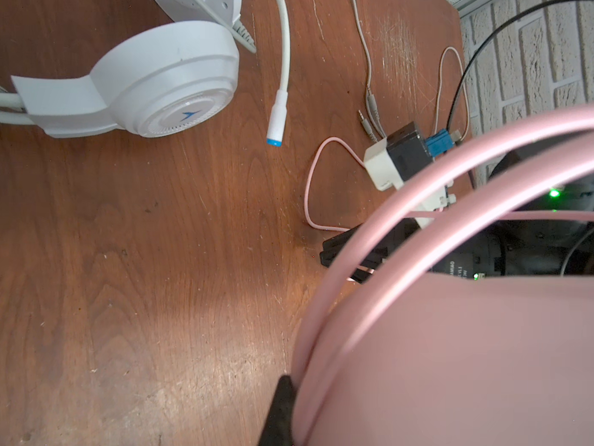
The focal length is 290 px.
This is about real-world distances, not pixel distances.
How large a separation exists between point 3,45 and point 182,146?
0.387 feet

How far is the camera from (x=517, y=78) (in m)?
0.645

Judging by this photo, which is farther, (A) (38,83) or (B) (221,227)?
(B) (221,227)

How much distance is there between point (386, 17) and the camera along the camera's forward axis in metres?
0.477

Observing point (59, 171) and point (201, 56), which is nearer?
point (201, 56)

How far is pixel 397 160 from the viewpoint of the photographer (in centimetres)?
22.3

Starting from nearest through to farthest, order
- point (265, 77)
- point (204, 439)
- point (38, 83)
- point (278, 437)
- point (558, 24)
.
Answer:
point (278, 437), point (38, 83), point (204, 439), point (265, 77), point (558, 24)

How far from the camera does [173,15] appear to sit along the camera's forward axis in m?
0.248

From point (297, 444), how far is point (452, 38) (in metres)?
0.806

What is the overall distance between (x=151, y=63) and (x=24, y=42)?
114mm

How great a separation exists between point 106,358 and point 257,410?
147 millimetres

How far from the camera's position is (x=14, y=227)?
0.607 ft

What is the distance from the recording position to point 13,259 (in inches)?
7.25

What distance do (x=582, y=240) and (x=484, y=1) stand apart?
73.6 centimetres

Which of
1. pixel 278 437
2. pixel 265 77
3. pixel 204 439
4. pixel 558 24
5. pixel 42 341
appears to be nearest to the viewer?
pixel 278 437

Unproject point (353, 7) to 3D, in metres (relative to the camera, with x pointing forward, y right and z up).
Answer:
(0.420, 0.083, 0.295)

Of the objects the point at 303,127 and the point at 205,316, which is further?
the point at 303,127

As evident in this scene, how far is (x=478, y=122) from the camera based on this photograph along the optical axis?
71.1cm

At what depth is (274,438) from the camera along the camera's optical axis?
66mm

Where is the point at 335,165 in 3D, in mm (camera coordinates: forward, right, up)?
(375, 51, 70)

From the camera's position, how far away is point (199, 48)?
16.5 centimetres

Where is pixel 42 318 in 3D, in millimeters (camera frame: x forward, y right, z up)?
(191, -166, -58)

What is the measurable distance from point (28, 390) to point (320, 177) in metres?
0.304
